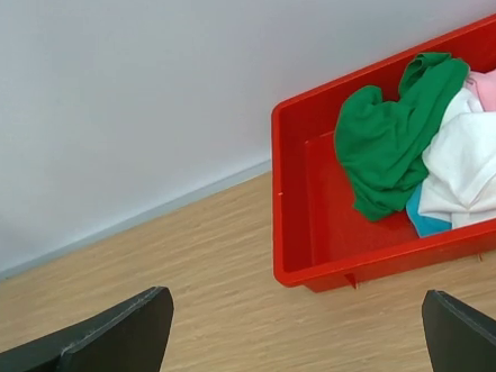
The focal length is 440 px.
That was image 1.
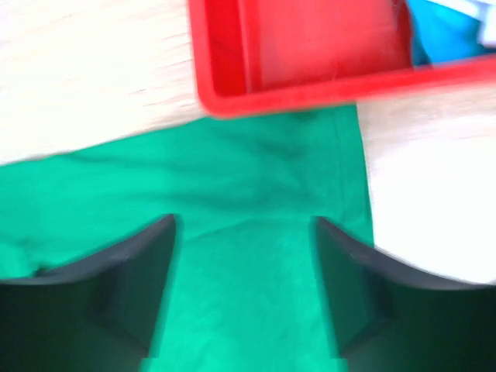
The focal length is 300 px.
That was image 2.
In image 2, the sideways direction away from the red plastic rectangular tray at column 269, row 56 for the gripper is left.
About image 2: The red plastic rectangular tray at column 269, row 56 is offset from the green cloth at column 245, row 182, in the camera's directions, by 2.2 cm to the right, 11.6 cm up and 2.2 cm back.
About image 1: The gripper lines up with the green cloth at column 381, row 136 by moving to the right.
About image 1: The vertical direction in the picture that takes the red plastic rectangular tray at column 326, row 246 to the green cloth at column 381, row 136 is up.
